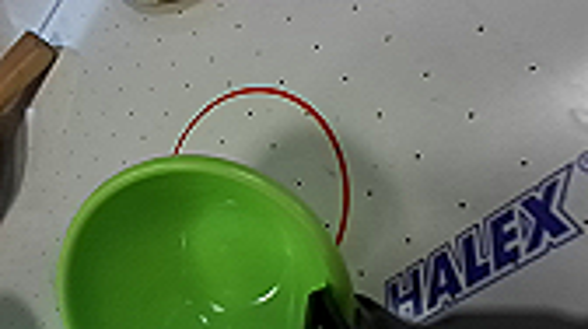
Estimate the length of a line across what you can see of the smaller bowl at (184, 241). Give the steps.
Physical size ≈ 10.3 cm
Endpoints: (64, 241), (330, 241)
Size in the image = 330 − 64 = 266 px
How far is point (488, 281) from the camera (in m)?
0.118
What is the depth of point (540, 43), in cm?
11.8
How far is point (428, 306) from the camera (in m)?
0.127
